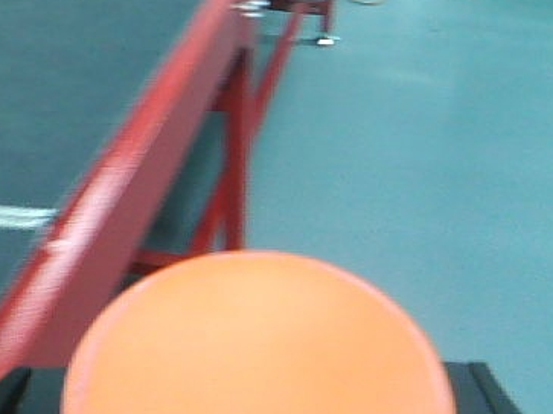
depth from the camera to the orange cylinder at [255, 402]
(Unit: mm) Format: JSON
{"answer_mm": 86}
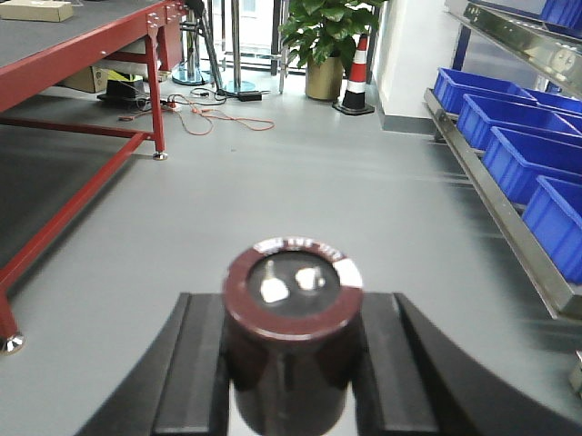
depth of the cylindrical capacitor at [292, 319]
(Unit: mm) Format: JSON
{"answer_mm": 94}
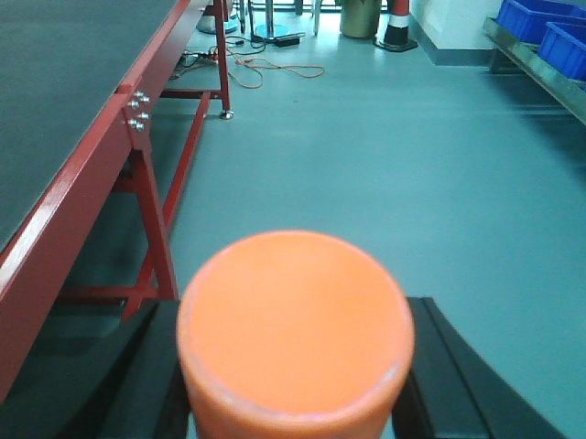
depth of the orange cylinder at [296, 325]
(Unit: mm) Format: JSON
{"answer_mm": 85}
